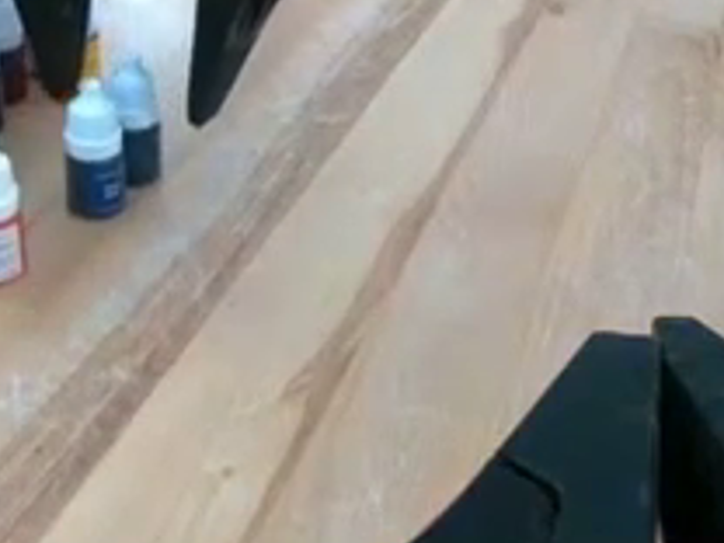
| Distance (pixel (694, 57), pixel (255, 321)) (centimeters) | 29 |
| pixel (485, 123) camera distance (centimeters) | 47 |
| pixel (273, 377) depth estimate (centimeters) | 34 |
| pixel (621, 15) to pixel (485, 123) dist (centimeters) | 15 |
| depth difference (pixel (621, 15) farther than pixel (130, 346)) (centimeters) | 22 |
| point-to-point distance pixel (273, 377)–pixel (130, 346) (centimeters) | 4 |
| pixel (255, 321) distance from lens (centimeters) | 36 |
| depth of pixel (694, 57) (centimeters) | 54 |
